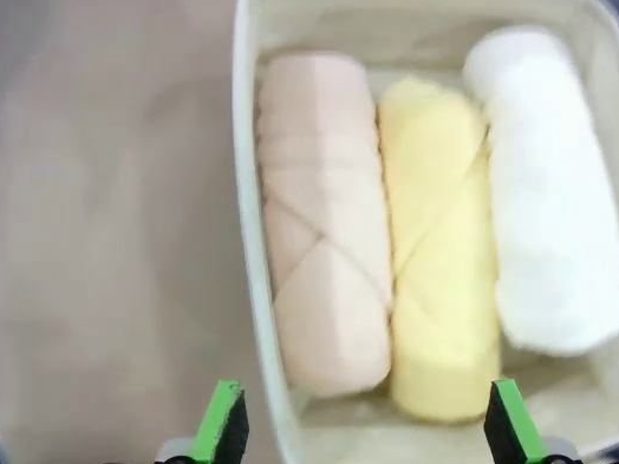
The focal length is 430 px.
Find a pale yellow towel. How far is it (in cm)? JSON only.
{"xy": [434, 131], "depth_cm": 24.4}
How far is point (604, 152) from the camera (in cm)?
23.5
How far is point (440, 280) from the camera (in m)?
0.256
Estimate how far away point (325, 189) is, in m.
0.242
